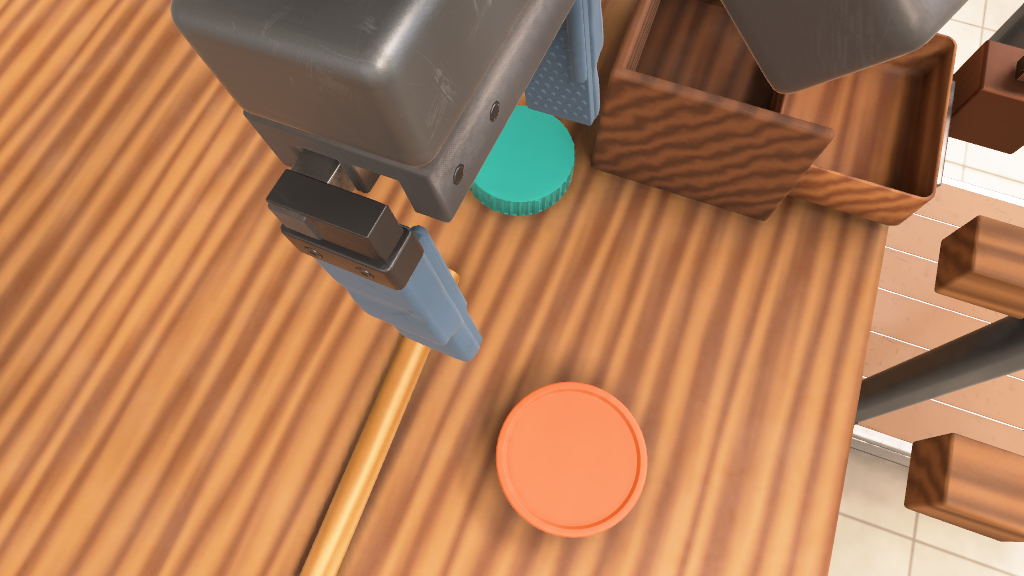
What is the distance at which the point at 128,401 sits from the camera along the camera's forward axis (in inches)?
20.17

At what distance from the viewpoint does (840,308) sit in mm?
541

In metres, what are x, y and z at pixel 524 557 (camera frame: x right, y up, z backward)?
(0.009, -0.194, -0.474)

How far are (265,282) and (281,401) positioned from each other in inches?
4.05

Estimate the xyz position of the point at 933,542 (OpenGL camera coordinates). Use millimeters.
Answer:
(775, -468, -1206)

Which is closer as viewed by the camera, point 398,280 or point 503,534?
point 398,280

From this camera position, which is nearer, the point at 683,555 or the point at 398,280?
the point at 398,280

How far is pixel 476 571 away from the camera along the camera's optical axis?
47.0 centimetres

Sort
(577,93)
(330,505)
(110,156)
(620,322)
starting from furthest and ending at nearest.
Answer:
1. (110,156)
2. (620,322)
3. (330,505)
4. (577,93)

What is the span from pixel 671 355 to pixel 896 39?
46.4 cm

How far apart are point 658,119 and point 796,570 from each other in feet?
1.125

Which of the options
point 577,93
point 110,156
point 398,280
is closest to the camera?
point 398,280

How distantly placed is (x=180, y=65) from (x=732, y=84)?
1.708 ft

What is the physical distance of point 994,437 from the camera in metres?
1.135

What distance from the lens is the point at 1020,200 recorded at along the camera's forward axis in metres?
1.298

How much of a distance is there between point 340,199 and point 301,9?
0.042 meters

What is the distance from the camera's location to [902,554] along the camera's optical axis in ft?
3.934

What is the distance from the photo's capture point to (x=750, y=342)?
0.531 meters

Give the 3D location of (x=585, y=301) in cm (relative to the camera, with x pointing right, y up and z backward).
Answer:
(6.1, -1.1, -54.3)

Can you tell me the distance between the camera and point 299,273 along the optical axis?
55.1cm

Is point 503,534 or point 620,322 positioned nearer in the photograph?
point 503,534

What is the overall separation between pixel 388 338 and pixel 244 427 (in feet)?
0.419

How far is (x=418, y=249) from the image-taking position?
0.155 meters
